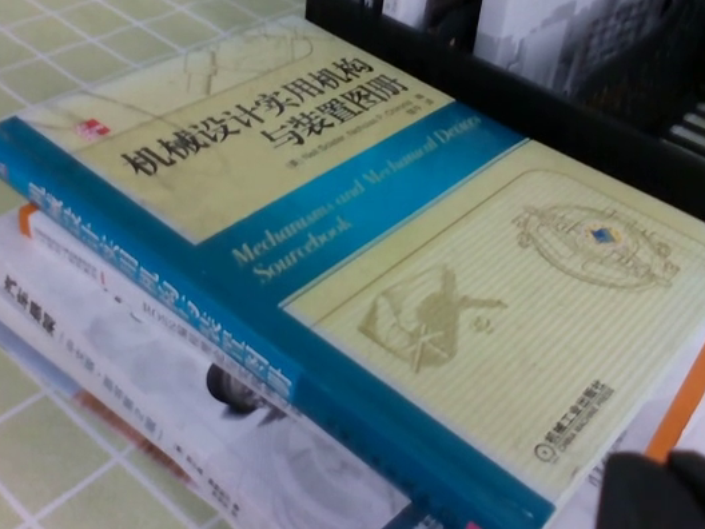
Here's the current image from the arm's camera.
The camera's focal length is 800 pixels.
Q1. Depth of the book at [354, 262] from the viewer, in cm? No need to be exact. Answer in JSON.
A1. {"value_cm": 29}

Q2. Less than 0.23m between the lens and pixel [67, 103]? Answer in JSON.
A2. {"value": false}

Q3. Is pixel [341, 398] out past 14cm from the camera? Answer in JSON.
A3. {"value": true}

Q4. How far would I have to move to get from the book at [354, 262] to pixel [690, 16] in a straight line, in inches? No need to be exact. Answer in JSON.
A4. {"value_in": 12}

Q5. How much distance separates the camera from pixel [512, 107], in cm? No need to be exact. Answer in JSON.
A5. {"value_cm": 38}

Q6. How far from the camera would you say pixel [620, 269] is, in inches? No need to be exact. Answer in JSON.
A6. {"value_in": 12}

